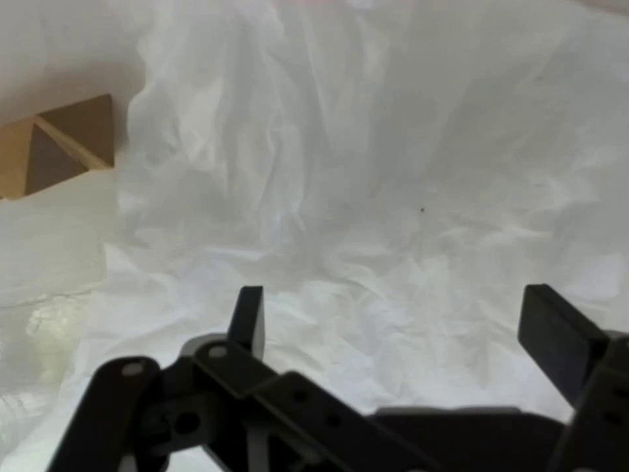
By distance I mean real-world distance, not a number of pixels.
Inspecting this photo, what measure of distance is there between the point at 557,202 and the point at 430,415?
0.360 ft

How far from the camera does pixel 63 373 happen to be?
0.195 meters

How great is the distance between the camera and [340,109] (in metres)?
0.158

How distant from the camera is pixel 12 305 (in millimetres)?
183

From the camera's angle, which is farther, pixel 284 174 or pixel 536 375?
pixel 536 375

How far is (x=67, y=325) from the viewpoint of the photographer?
0.186 metres

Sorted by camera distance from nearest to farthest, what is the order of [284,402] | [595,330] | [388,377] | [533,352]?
[284,402] → [595,330] → [533,352] → [388,377]

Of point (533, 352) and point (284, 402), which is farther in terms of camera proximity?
point (533, 352)

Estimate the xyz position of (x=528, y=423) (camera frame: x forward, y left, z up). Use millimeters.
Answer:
(94, -41, -36)

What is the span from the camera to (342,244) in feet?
0.578

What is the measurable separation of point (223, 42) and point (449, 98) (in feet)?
0.244

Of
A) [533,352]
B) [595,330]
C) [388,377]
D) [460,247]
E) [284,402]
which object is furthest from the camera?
[388,377]

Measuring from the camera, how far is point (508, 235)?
17.7cm

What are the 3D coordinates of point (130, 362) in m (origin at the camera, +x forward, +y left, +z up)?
(0.106, 0.041, -0.028)

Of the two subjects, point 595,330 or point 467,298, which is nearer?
point 595,330

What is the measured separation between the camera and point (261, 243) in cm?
17.5

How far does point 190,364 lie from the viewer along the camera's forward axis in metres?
0.113

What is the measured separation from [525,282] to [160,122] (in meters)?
0.144

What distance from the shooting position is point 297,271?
0.588 feet

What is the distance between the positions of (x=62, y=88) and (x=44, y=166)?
27 millimetres

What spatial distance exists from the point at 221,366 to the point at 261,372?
1.1cm

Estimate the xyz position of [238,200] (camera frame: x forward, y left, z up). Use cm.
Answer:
(16.8, 2.7, 1.2)

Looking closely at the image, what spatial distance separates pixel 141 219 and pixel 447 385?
0.139m
